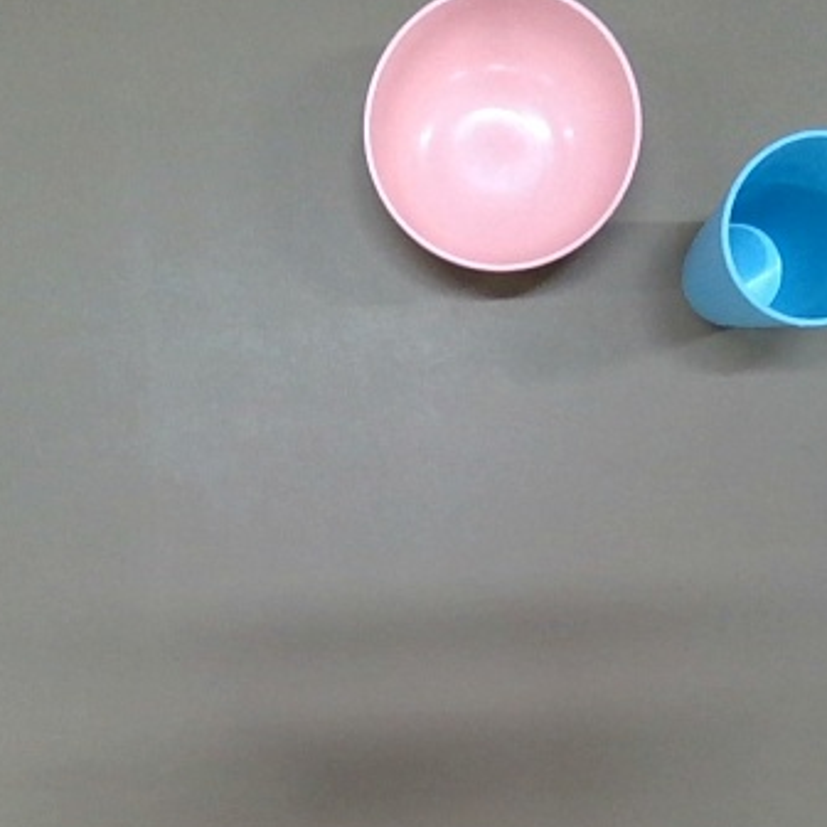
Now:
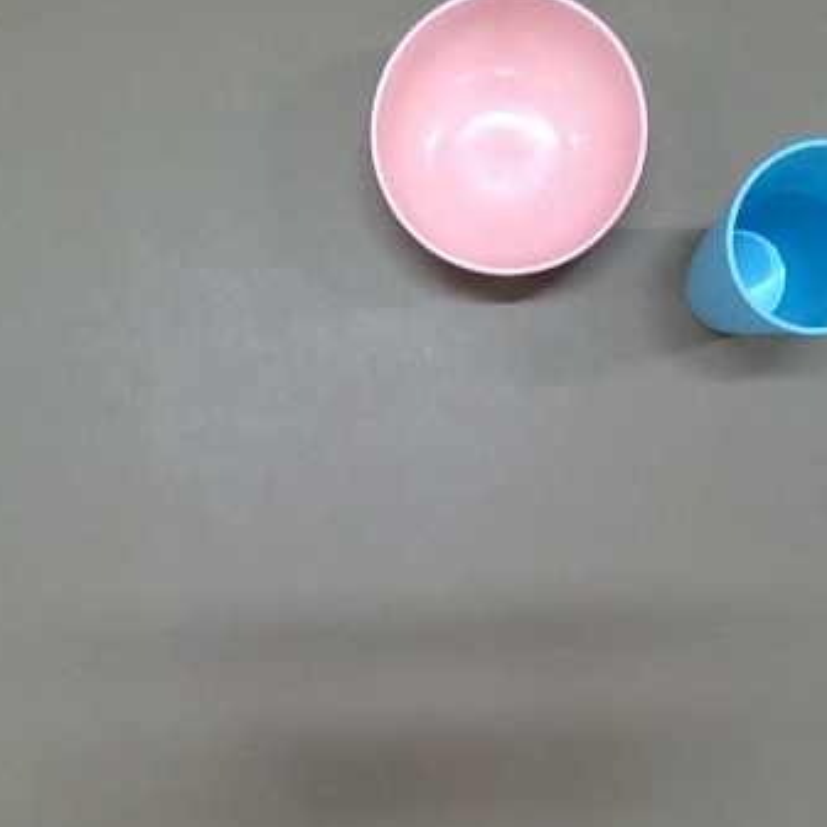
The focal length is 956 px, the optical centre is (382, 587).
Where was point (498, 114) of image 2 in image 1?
[491, 110]
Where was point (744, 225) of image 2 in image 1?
[739, 217]
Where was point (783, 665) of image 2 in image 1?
[785, 658]
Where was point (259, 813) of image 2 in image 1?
[262, 813]
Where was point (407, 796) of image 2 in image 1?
[410, 794]
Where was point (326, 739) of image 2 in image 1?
[328, 739]
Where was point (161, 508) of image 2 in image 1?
[159, 509]
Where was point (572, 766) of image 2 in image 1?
[574, 762]
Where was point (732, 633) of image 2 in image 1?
[733, 627]
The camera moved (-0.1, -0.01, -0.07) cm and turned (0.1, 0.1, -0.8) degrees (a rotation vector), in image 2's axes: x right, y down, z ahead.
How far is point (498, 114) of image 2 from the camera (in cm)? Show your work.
Same point in image 1: (491, 110)
Lens distortion: small
With the camera's turn undone = (491, 110) rotated by (-0.1, -0.1, 0.8) degrees = (496, 114)
Disparity in x = 496 − 498 = -2 px, too small to triangulate
Depth by eye ≈ 50.0 cm
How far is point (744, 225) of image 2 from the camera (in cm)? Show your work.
Same point in image 1: (739, 217)
Lens distortion: small
With the camera's turn undone = (739, 217) rotated by (-0.1, -0.1, 0.8) degrees = (742, 224)
Disparity in x = 742 − 744 = -2 px, too small to triangulate
Depth by eye ≈ 50.8 cm
